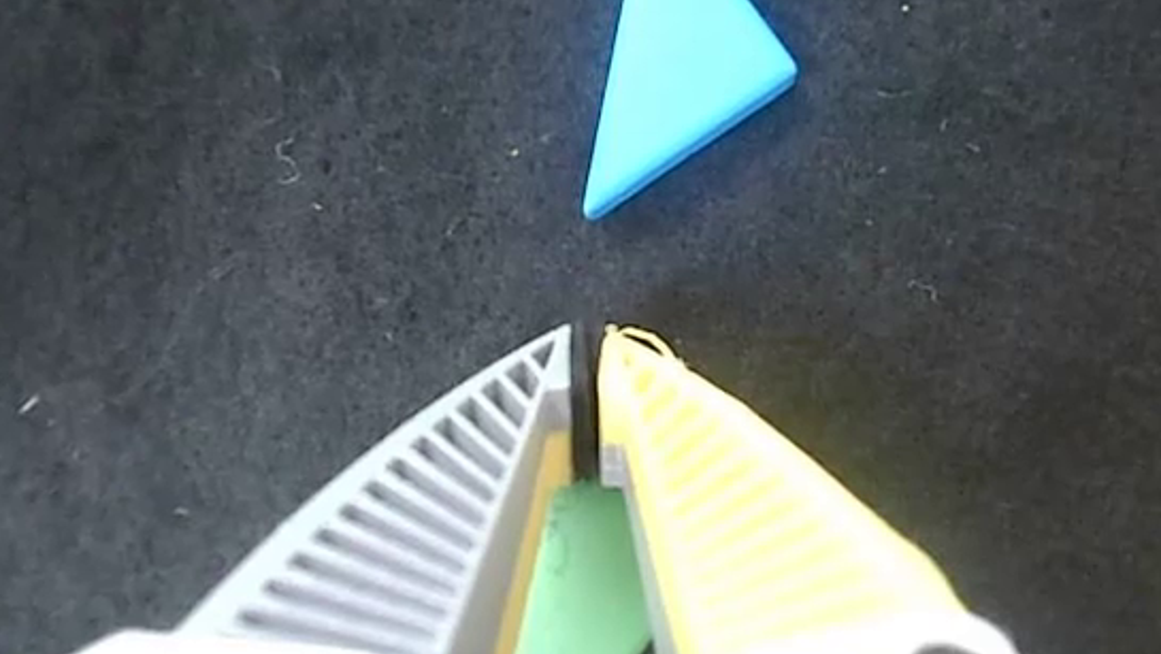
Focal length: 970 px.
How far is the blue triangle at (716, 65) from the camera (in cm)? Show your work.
Actual span ≈ 2.4 cm
Endpoints: (611, 45), (795, 81)
Apparent span = √((795 - 611)² + (81 - 45)²) = 187 px
Depth = focal length · actual span / apparent span = 970 · 2.4 / 187 = 12.4 cm
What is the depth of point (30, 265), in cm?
14.1
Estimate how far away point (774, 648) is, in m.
0.074
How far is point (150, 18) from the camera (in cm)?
14.2
